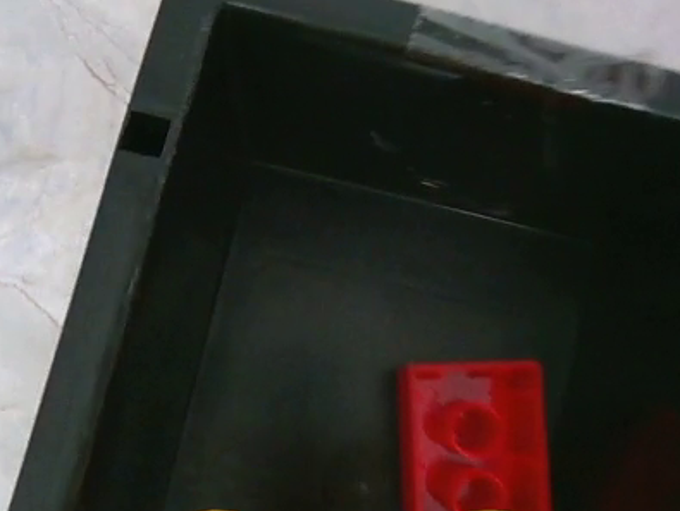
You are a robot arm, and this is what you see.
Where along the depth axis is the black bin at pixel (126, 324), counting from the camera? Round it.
10 cm
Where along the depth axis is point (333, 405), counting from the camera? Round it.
17 cm
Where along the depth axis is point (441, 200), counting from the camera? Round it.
18 cm
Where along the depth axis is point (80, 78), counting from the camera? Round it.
19 cm
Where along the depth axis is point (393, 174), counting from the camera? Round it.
17 cm
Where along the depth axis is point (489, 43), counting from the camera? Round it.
11 cm
